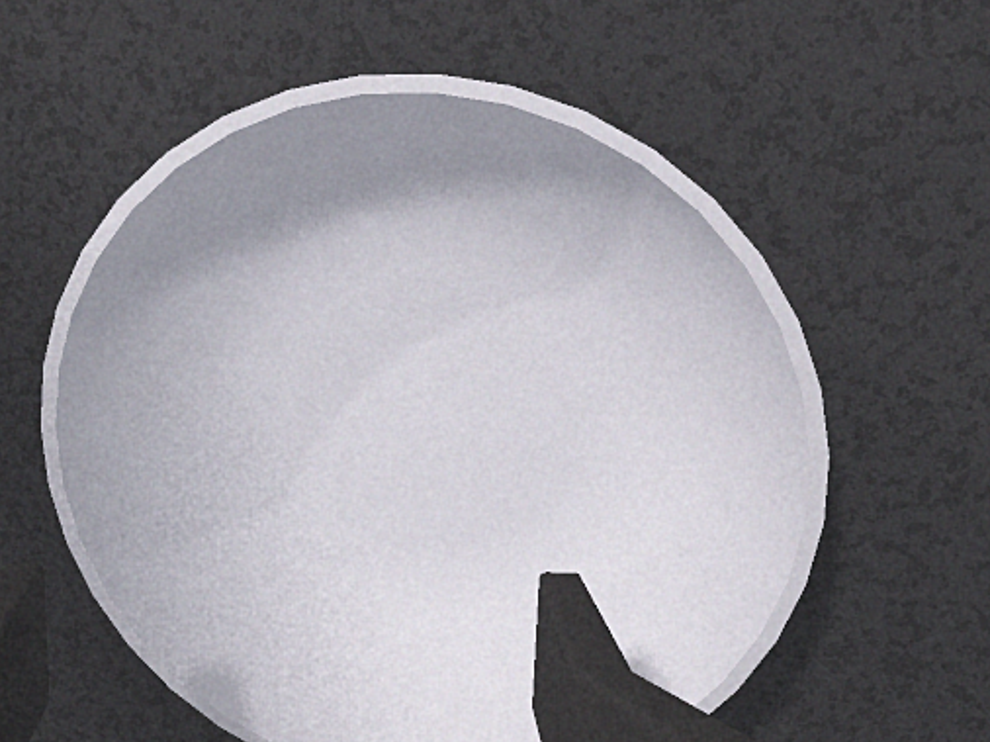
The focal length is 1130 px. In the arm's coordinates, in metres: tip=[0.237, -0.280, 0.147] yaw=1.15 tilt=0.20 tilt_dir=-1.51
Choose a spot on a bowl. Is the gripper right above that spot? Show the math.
Bowl: at (427, 416)
Spot straight below the gripper: (372, 448)
Error right in the image: about 0.012 m
Error up in the image: about 0.008 m
Image right, in the arm's axes = (cos(yaw), sin(yaw)) = (cos(1.15), sin(1.15)) = (0.408, 0.913)
Image up, in the arm's axes = (-sin(yaw), cos(yaw)) = (-0.913, 0.408)
Move = error right * image right + error up * image up = 0.012 * (0.408, 0.913) + 0.008 * (-0.913, 0.408) = (-0.002, 0.014) m
New position = tip + move = (0.237, -0.280) + (-0.002, 0.014) = (0.235, -0.266) m
Length of the move = sqrt((-0.002)^2 + 0.014^2) = 0.014 m
Lined up (within 0.02 m)? 0.014 < 0.02, so yes
